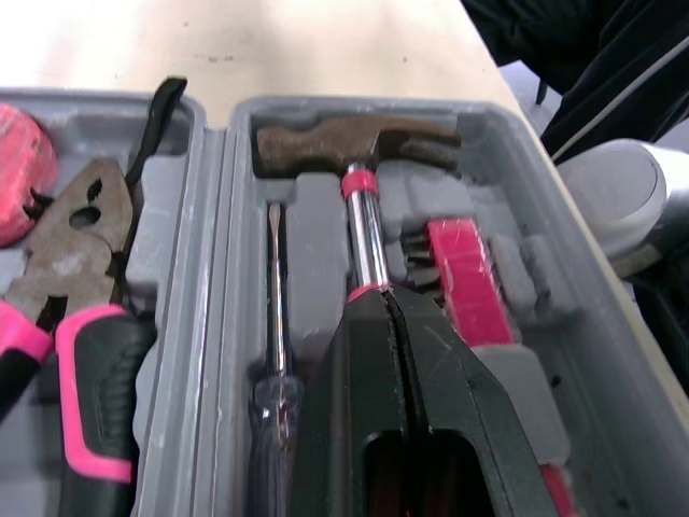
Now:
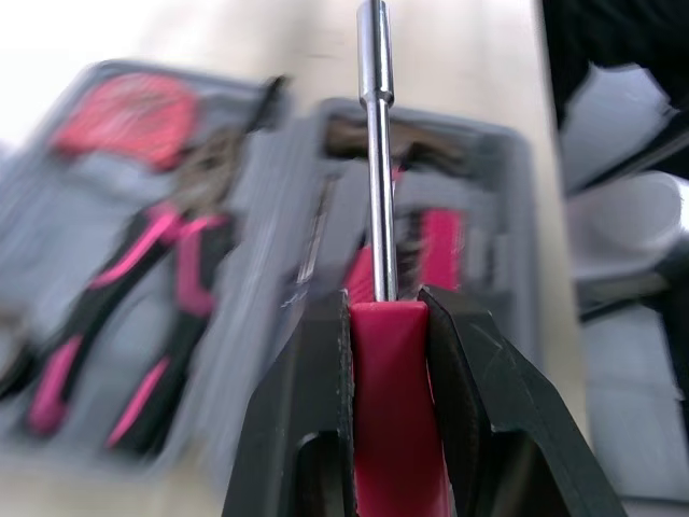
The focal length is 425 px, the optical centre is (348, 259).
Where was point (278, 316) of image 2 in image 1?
[251, 447]
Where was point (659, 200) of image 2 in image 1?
[630, 167]
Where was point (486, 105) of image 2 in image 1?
[440, 86]
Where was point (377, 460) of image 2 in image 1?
moved
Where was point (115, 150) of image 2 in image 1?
out of view
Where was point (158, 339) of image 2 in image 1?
out of view
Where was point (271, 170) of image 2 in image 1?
[186, 209]
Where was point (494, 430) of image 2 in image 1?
on the gripper
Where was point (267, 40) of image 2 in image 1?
[143, 45]
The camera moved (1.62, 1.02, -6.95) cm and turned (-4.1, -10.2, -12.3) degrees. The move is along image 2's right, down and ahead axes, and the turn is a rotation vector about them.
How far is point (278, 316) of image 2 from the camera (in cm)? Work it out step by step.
Match in image 1: (251, 447)
Lens distortion: small
With the camera's turn undone = (251, 447) rotated by (4.1, 10.2, 12.3) degrees = (297, 391)
Parallax in y = 391 - 316 = 75 px
Pixels from centre = 391 - 259 = 132 px
Depth = (focal length × move down - pixels from centre × move ahead) / parallax = (425 × 1.02 - 132 × (-6.95)) / 75 = (433.5 - (-917.4)) / 75 = 1350.9 / 75 = 18.0 cm
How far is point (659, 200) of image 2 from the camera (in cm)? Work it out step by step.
Match in image 1: (630, 167)
Lens distortion: small
With the camera's turn undone = (630, 167) rotated by (4.1, 10.2, 12.3) degrees = (780, 200)
Parallax in x = 780 - 659 = 121 px
Pixels from centre = 780 - 348 = 432 px
Depth = (focal length × move right - pixels from centre × move ahead) / parallax = (425 × 1.62 - 432 × (-6.95)) / 121 = (688.5 - (-3002.4)) / 121 = 3690.9 / 121 = 30.5 cm
